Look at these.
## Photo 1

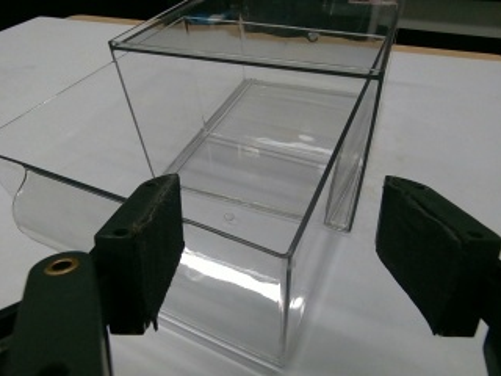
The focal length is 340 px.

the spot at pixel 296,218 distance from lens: 0.240 meters
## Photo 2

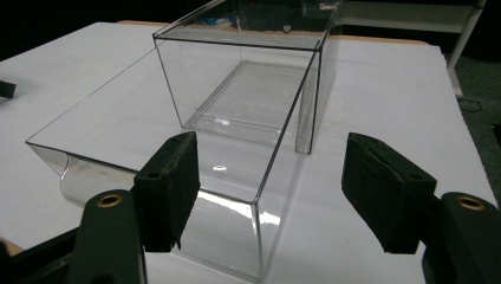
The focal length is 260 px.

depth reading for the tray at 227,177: 0.249 meters
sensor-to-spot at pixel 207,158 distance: 0.270 meters
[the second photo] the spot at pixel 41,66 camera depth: 0.487 meters
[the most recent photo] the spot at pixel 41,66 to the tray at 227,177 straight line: 0.479 meters
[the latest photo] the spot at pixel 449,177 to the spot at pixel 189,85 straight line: 0.270 meters
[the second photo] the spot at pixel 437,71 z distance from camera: 0.370 meters
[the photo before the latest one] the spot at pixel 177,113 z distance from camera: 0.256 meters
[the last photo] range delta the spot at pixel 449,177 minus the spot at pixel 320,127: -0.066 meters
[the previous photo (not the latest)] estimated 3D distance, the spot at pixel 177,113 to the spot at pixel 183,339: 0.157 meters
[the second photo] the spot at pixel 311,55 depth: 0.192 meters
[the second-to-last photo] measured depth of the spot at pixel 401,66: 0.409 meters
